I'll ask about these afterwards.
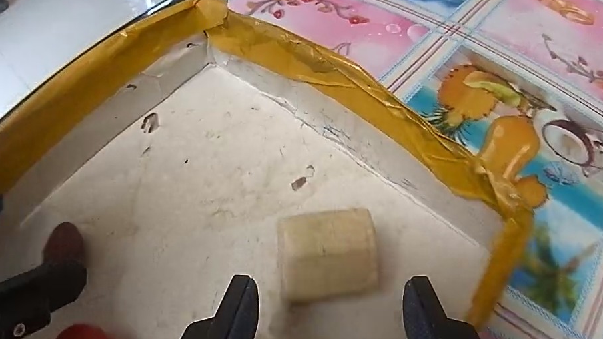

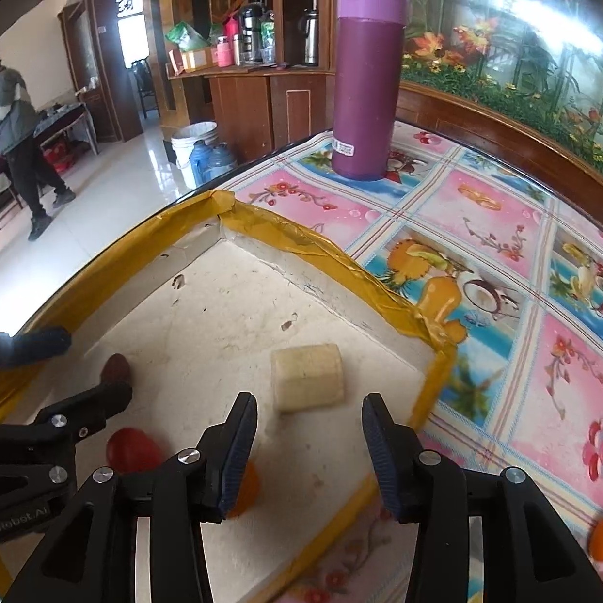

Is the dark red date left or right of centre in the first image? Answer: left
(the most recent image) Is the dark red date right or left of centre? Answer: left
